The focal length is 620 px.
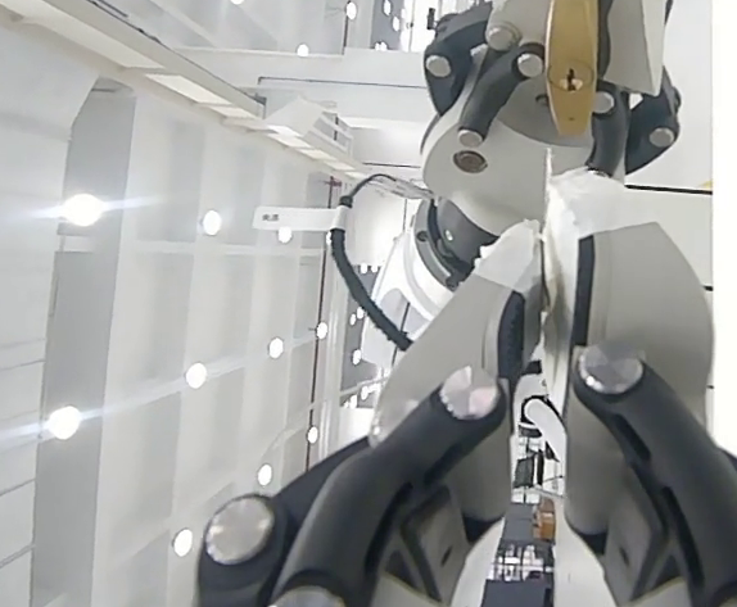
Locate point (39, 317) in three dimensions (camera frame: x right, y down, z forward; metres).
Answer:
(-1.685, 0.051, 3.635)

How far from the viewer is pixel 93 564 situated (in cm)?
417.5

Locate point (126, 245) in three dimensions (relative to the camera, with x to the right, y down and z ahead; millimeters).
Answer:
(-1462, -385, 4188)

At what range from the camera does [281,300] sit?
5968 millimetres

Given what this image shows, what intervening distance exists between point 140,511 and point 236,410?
1114mm

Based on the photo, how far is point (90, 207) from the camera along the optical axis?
3.954 m

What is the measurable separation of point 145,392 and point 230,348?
96.1 centimetres

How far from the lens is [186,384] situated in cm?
482.9

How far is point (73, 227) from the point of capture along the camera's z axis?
12.811ft

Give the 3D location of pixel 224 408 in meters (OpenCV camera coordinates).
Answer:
(-1.067, 0.789, 5.296)

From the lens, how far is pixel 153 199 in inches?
174.15

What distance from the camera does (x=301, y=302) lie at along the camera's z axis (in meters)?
6.243

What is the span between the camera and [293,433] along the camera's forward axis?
20.738ft

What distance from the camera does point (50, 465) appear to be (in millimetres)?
3903

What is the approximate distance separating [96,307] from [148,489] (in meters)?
1.330
